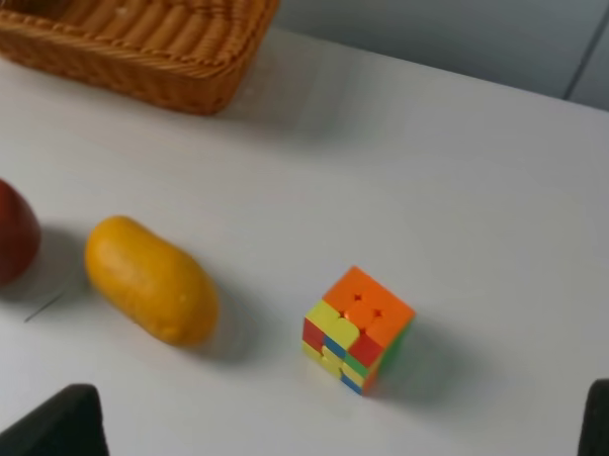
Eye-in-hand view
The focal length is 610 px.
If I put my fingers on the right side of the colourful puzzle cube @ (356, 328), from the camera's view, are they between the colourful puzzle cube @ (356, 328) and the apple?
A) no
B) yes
A)
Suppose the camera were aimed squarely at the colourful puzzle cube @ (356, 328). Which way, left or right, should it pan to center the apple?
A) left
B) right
A)
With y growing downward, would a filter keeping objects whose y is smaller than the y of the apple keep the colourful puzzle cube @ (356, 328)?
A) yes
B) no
B)
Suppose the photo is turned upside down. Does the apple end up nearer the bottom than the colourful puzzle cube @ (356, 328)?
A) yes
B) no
A)
